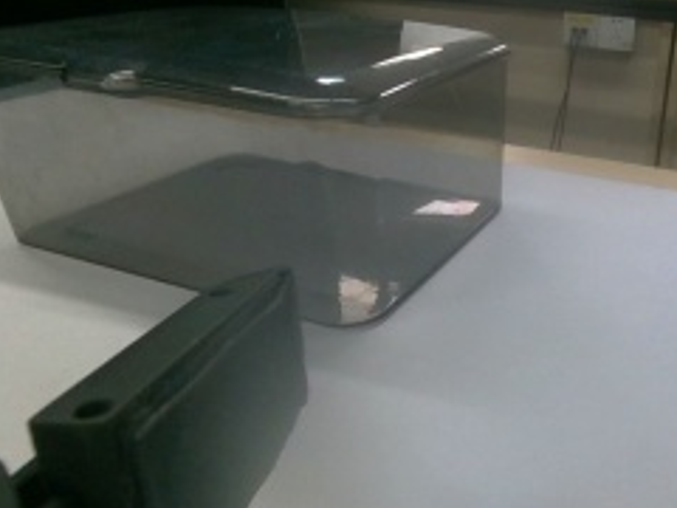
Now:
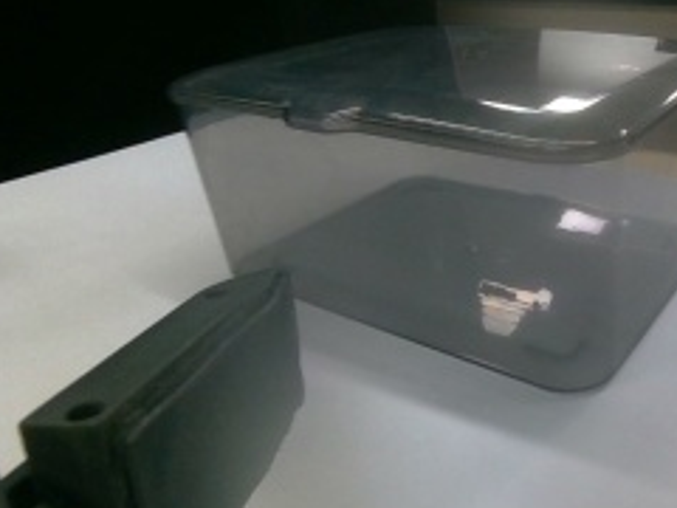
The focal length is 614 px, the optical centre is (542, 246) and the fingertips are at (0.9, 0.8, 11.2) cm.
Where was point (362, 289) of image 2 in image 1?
[160, 249]
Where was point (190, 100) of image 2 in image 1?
out of view
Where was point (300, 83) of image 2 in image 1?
[82, 46]
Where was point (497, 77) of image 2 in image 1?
[278, 48]
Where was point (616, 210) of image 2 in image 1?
[403, 176]
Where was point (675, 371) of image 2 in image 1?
[449, 310]
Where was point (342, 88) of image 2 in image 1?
[125, 53]
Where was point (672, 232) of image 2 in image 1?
[463, 199]
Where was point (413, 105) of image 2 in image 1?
[189, 69]
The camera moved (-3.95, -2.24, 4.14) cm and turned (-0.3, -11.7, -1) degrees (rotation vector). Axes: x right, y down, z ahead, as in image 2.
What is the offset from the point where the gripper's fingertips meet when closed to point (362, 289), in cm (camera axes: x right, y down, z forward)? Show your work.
Match in image 1: (160, 249)
Lens distortion: small
Corrected for the turn = (160, 249) rotated by (0.3, 11.7, 1) degrees = (316, 241)
Parallax in y = 241 − 289 = -48 px
Pixels from centre = 241 − 246 = -5 px
Depth = (focal length × move down − pixels from centre × move ahead) / parallax = (614 × (-2.24) − (-5) × 4.14) / (-48) = (-1375.36 − (-20.7)) / (-48) = -1354.66 / (-48) = 28.2 cm
Right of the camera = (x − centre x) × depth / focal length = (362 − 542) × 28.2 / 614 = -8.3 cm
Down from the camera = (y − centre y) × depth / focal length = (289 − 246) × 28.2 / 614 = 2.0 cm
Offset = (right, down, depth) − fingertips = (-8.3, 2.0, 28.2) − (0.9, 0.8, 11.2) = (-9.2, 1.2, 17.0) cm
Between the fingers? no
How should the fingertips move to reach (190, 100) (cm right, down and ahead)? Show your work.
Match in image 1: out of view, so can't triangulate
Depth by eye ≈ 27.6 cm
Right of the camera ≈ -16.0 cm
Down from the camera ≈ -6.6 cm
Offset = (right, down, depth) − fingertips = (-16.0, -6.6, 27.6) − (0.9, 0.8, 11.2) = (-16.9, -7.4, 16.4) cm
Between the fingers? no
